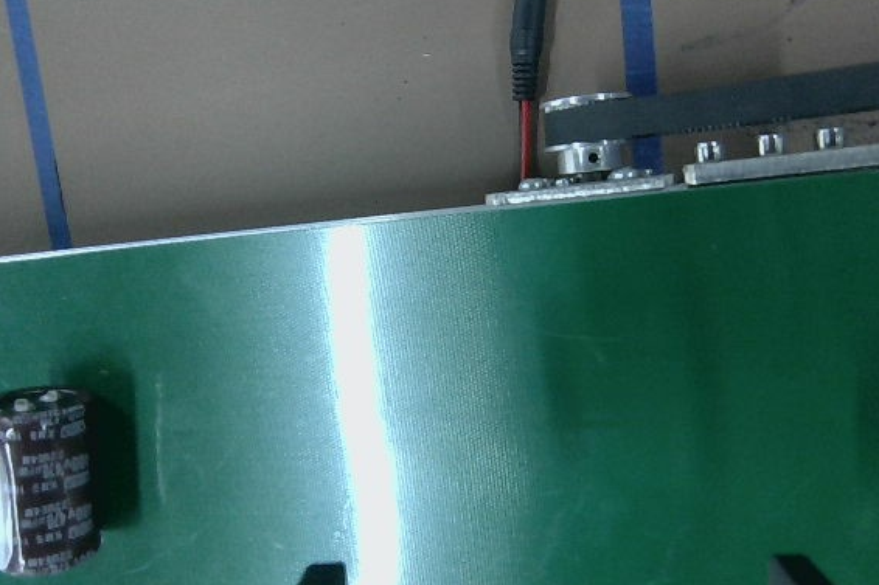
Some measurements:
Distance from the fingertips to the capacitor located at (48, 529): 16.5 centimeters.
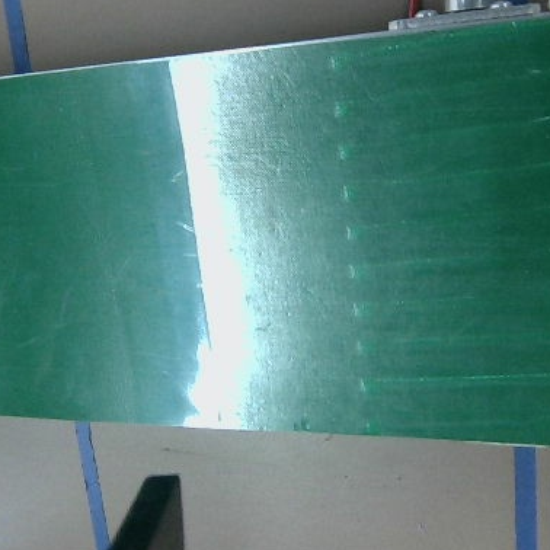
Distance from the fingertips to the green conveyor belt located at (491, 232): 10.8 centimeters.
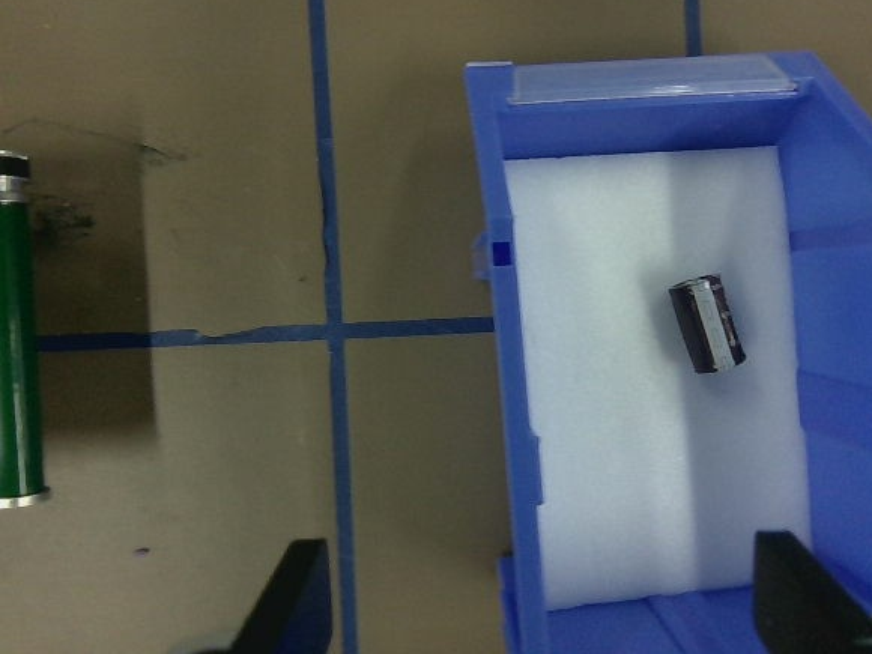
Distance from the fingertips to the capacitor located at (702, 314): 29.3 centimeters.
